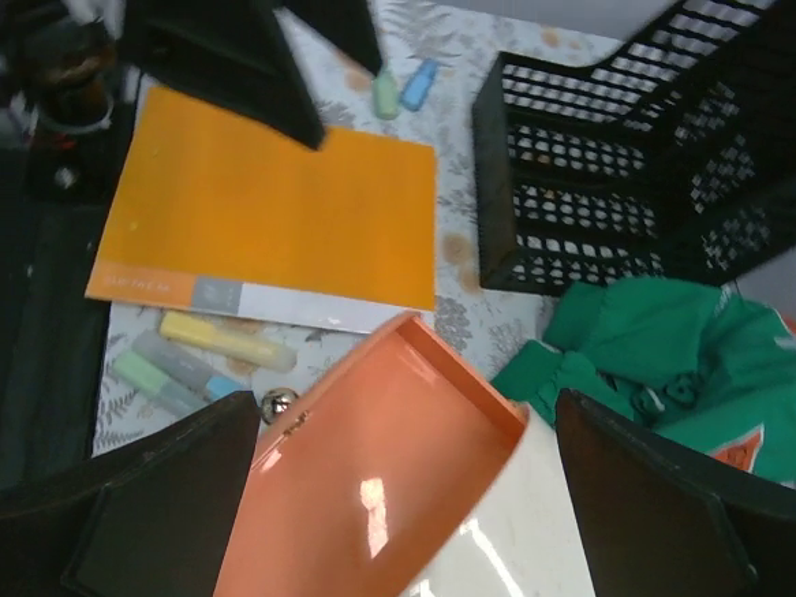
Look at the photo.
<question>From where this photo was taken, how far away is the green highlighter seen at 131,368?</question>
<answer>about 44.8 cm</answer>
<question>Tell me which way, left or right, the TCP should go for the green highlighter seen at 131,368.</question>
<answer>left</answer>
